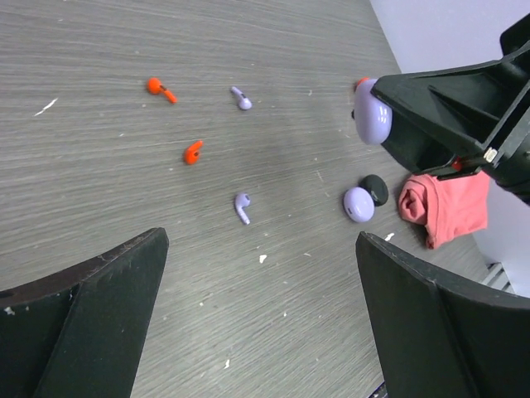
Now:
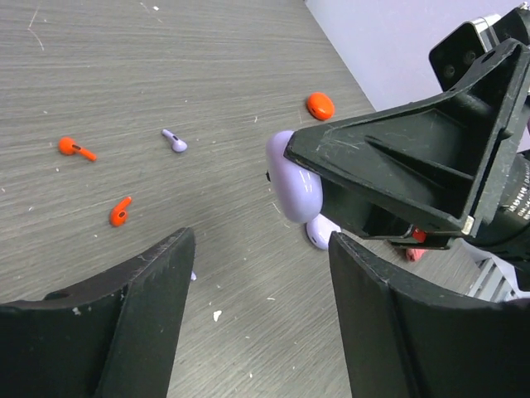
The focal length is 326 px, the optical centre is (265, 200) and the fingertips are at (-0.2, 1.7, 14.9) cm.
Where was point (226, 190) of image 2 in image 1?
[279, 152]
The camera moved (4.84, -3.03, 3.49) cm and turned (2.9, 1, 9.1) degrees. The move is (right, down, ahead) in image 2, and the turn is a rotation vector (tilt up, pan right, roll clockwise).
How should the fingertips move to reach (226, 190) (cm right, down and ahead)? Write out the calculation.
In image 1: (279, 152)
Lens distortion: small
With the camera's turn undone = (279, 152) rotated by (-2.9, -1, -9.1) degrees = (267, 168)
Disparity in x = 267 - 226 = 41 px
Pixels from centre = 267 - 265 = 2 px
Depth = (focal length · move right - pixels from centre · move ahead) / disparity = (326 · 4.84 - 2 · 3.49) / 41 = (1577.84 - 6.98) / 41 = 1570.86 / 41 = 38.3 cm
Right of the camera = (x - centre x) · depth / focal length = (226 - 265) · 38.3 / 326 = -4.6 cm
Down from the camera = (y - centre y) · depth / focal length = (190 - 200) · 38.3 / 326 = -1.2 cm
From the fingertips = (right, down, depth) - fingertips = (-4.6, -1.2, 38.3) - (-0.2, 1.7, 14.9) = (-4.4, -2.9, 23.4) cm
Between the fingers? no
